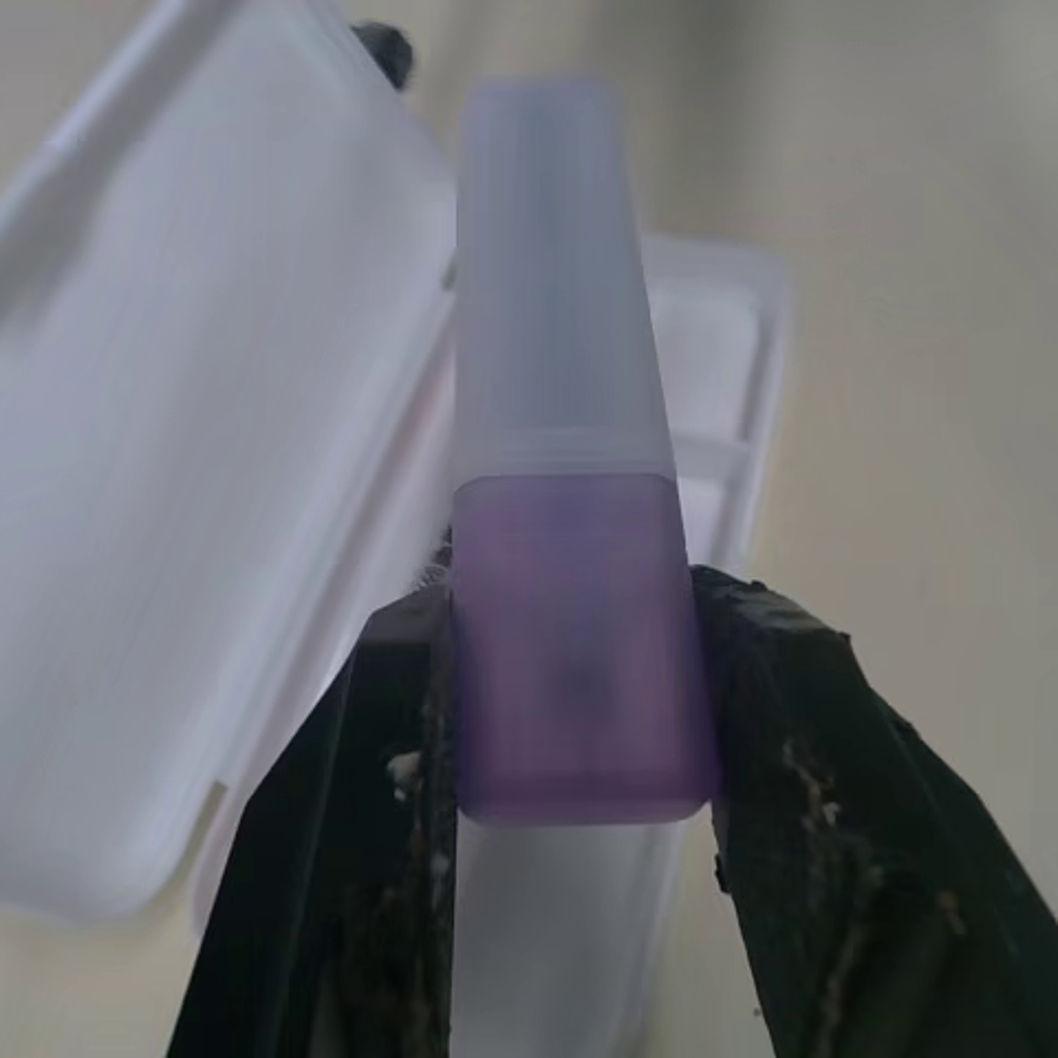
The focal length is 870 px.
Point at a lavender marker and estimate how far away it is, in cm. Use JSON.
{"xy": [569, 574], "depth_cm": 9.6}
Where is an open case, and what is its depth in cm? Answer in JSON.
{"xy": [106, 574], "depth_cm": 15.8}
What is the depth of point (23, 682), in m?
0.147
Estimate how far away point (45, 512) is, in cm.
14.9
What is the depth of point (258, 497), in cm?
18.6
